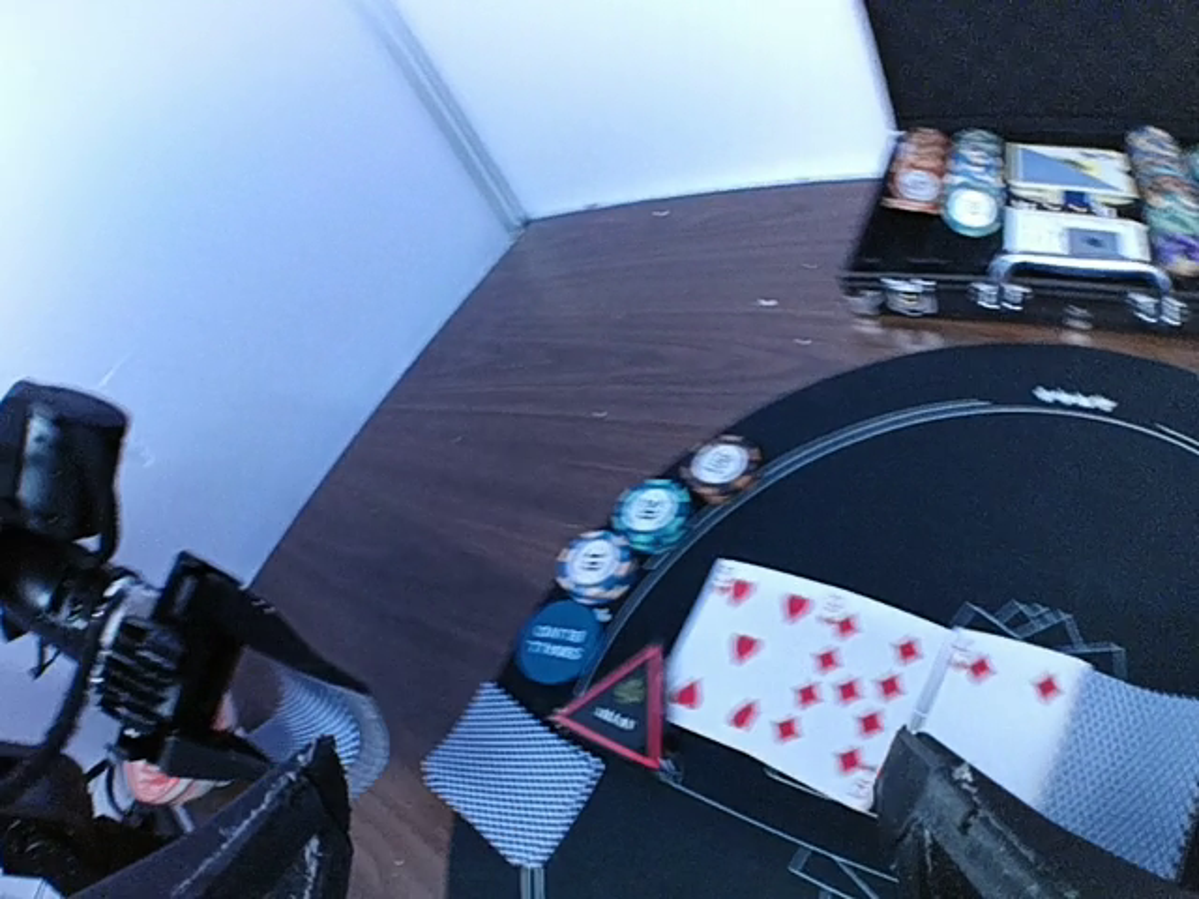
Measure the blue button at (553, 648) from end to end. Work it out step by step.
Actual span ≈ 4.7 cm
Opposite edges: (530, 679), (584, 607)
Apparent span = √((584 - 530)² + (679 - 607)²) = 90 px
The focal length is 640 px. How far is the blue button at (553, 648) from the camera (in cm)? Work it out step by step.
Depth = focal length × actual span / apparent span = 640 × 4.7 / 90 = 33.4 cm
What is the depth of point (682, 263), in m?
0.517
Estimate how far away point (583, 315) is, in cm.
52.9
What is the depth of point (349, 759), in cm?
22.7
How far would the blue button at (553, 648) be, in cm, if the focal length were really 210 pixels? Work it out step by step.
Depth = focal length × actual span / apparent span = 210 × 4.7 / 90 = 11.0 cm
